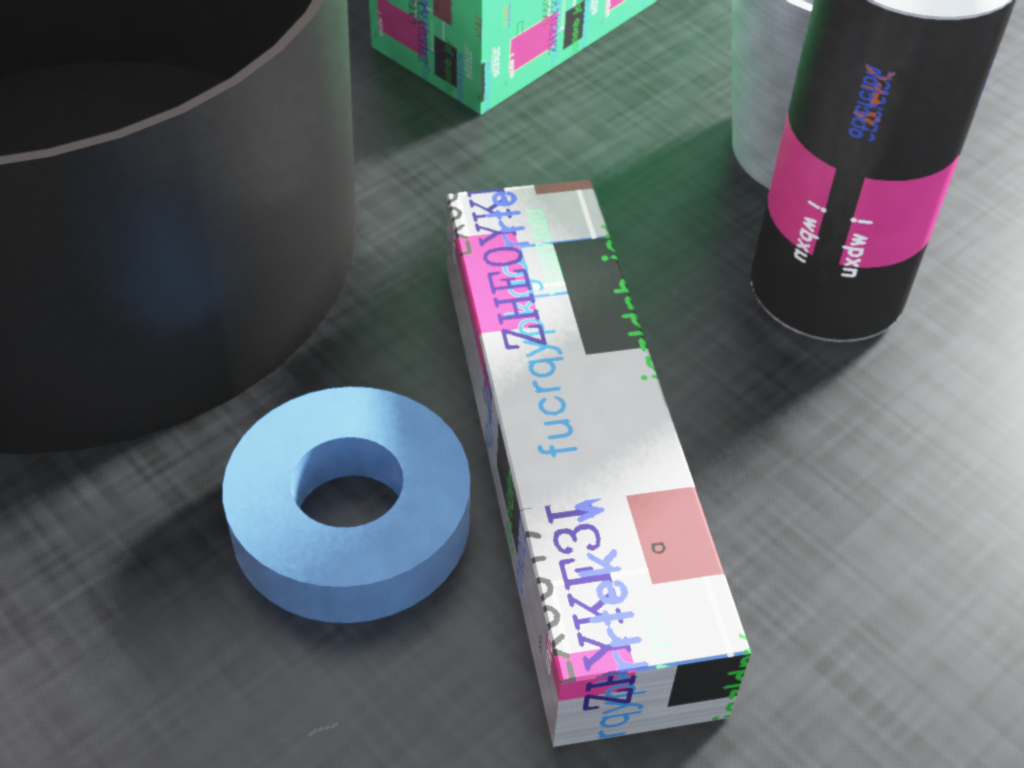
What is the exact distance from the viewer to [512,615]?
0.382 metres

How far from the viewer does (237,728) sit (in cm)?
35.8

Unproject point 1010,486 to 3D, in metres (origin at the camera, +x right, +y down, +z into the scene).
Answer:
(0.153, 0.031, 0.417)

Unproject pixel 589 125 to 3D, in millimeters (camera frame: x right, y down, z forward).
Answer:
(30, -100, 523)

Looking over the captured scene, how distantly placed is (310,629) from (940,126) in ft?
0.741

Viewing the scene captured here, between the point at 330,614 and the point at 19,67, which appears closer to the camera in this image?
the point at 330,614

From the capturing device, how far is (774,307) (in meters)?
0.451

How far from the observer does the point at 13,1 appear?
506mm

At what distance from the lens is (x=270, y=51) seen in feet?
1.176

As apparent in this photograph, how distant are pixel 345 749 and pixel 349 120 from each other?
0.197 metres

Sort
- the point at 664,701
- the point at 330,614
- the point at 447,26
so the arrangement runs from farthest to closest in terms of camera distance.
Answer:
the point at 447,26 → the point at 330,614 → the point at 664,701

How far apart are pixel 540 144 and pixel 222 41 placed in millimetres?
127

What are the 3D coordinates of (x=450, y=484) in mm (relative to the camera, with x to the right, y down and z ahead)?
(-18, 29, 388)

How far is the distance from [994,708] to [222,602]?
0.214 m

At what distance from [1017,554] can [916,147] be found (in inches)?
4.86

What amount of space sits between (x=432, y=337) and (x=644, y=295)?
0.075 m

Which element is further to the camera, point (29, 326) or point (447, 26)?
point (447, 26)

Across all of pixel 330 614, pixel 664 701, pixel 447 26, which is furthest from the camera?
pixel 447 26

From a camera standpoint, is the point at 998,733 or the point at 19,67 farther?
the point at 19,67

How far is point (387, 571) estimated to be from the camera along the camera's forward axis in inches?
14.49

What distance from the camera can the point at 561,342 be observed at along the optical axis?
0.401 meters

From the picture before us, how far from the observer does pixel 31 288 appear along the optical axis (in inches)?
14.15

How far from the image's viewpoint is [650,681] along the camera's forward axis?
338 mm
